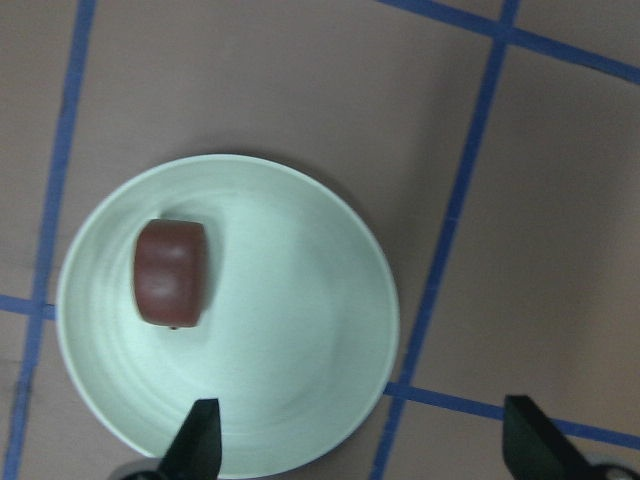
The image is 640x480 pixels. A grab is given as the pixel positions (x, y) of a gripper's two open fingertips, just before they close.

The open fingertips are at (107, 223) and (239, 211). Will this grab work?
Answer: No

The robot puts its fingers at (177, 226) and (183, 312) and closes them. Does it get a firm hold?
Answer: No

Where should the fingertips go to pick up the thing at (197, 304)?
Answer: [[128, 267], [225, 272]]

